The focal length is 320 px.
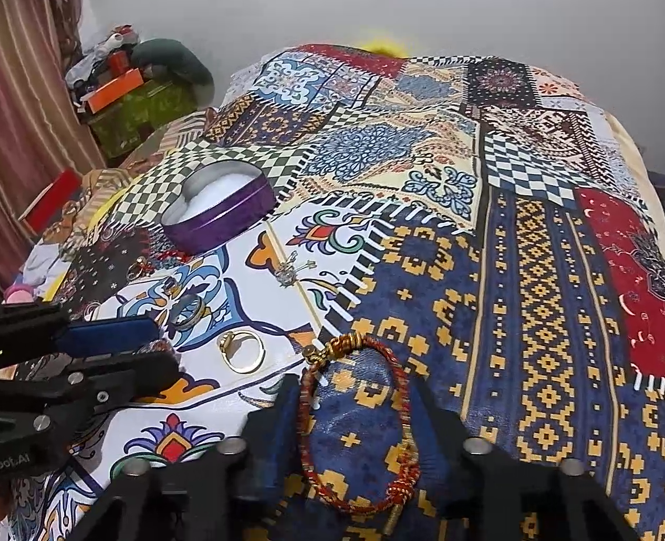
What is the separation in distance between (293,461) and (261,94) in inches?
22.26

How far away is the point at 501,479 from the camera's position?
2.18 inches

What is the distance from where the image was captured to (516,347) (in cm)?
13.0

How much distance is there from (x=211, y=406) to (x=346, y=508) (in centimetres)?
6.6

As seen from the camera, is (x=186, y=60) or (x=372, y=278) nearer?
(x=372, y=278)

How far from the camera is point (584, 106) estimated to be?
39.9 centimetres

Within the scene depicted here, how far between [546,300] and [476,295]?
43mm

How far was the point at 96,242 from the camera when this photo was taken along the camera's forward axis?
0.34 metres

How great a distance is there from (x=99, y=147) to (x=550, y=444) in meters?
2.07

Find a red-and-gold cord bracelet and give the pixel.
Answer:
[355,431]

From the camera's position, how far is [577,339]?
0.412ft

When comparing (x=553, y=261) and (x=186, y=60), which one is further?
(x=186, y=60)

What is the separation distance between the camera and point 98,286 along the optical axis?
0.25 meters

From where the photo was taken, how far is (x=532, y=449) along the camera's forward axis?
9.0 cm

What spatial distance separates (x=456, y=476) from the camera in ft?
0.20

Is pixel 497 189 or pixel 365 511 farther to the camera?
pixel 497 189

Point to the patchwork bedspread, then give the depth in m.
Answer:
[544,273], 0.167 m

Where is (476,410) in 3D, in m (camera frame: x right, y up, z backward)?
(0.055, -0.053, -0.108)

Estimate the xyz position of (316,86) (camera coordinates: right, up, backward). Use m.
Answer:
(-0.032, 0.333, -0.519)
